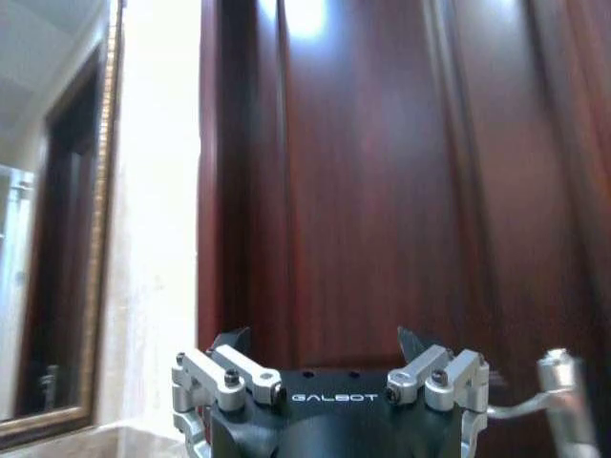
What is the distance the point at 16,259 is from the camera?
1561 mm

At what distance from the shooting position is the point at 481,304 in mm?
504

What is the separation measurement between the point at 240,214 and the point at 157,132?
419 mm

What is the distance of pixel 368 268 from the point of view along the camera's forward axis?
2.070 ft

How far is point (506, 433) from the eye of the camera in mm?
455

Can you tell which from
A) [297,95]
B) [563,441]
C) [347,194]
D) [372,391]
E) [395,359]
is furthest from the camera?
[297,95]

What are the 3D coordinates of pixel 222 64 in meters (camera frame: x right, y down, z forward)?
(-0.243, -0.366, 0.894)

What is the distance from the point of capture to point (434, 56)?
0.607 meters

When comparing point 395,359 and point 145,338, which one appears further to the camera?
point 145,338

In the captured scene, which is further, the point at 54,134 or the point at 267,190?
the point at 54,134

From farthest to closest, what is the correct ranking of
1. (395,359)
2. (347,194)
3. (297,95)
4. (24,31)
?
(24,31) → (297,95) → (347,194) → (395,359)

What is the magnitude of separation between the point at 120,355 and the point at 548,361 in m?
1.089

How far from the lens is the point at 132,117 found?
107.0 centimetres

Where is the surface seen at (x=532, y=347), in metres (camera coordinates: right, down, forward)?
(0.335, 0.128, 0.456)

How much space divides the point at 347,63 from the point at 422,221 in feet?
1.134

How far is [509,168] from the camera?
50.3 cm

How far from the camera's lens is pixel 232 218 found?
2.711 ft

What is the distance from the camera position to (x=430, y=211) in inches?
22.62

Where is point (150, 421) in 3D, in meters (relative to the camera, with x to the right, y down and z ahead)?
(-0.421, 0.379, 0.828)

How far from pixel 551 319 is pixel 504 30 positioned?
367 millimetres

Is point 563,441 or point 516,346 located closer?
point 563,441

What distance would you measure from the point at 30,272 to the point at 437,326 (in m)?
1.756

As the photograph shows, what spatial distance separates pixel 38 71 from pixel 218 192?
1.664 meters
